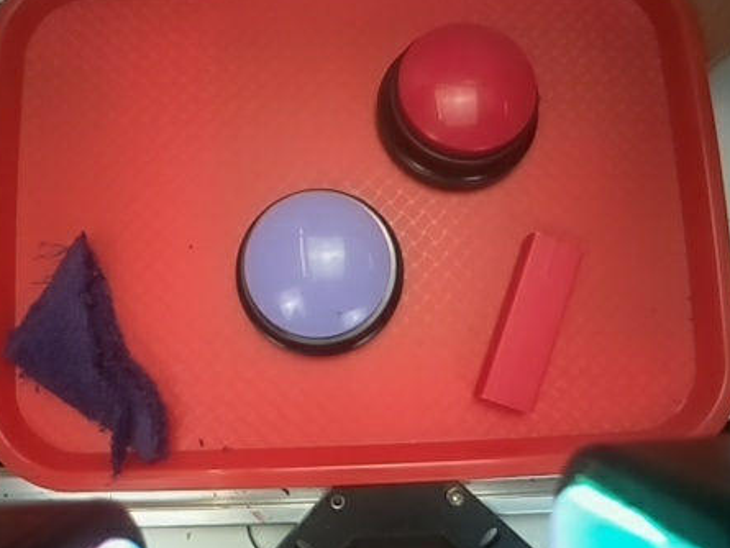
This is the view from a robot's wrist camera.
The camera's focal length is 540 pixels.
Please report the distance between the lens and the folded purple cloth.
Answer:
around 26.3 centimetres
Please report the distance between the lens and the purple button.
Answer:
around 25.9 centimetres
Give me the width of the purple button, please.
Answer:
around 7.8 centimetres
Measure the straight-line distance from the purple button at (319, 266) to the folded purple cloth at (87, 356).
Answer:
around 12.3 centimetres
